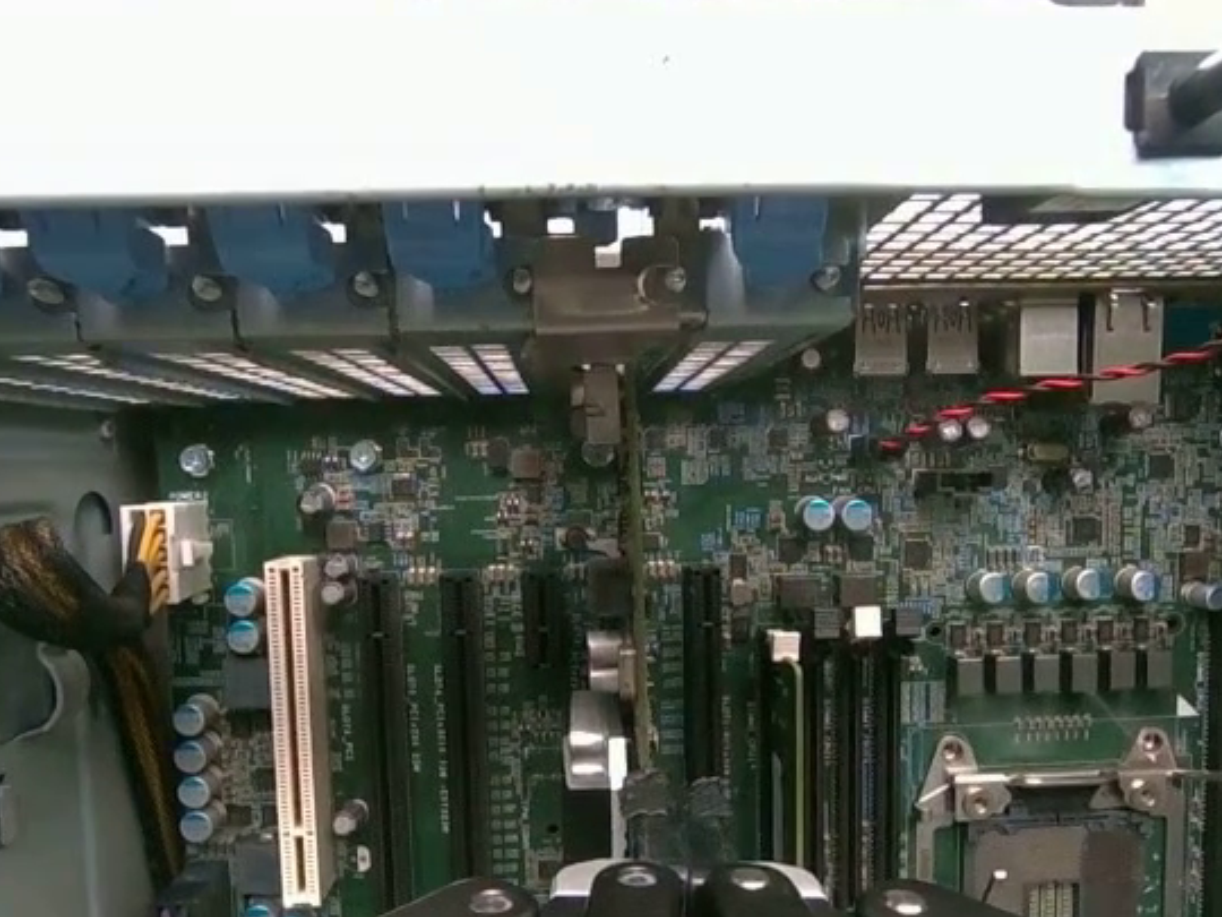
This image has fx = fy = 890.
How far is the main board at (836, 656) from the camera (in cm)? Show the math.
Physical size ≈ 27.5 cm
Opposite edges: (171, 653), (1210, 658)
Apparent size = √((1210 - 171)² + (658 - 653)²) = 1039 px
Distance = focal length · physical size / apparent size = 890 · 27.5 / 1039 = 23.6 cm
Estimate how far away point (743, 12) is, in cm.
7.7
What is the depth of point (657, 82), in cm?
7.7
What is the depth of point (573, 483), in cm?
22.8
